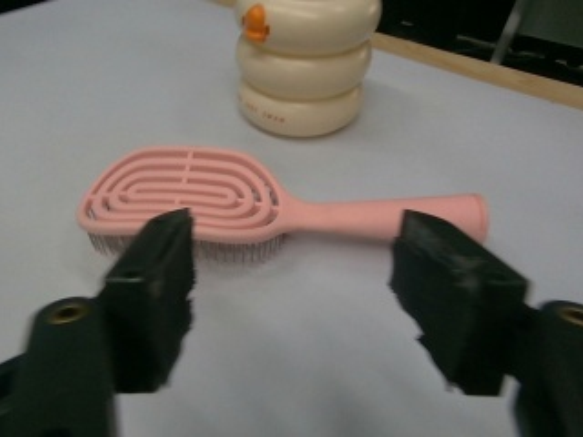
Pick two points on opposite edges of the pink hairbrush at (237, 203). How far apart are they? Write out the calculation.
Actual span ≈ 21.8 cm
Edge pixels: (85, 196), (485, 215)
Apparent span = sqrt((485 - 85)^2 + (215 - 196)^2) = 400 px
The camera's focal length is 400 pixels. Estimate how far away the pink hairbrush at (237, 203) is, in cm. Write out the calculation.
Depth = focal length * actual span / apparent span = 400 * 21.8 / 400 = 21.8 cm
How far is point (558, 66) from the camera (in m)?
1.59
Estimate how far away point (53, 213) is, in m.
0.26
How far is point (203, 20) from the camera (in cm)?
48.6
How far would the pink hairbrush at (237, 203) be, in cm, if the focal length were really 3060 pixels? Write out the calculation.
Depth = focal length * actual span / apparent span = 3060 * 21.8 / 400 = 166.8 cm
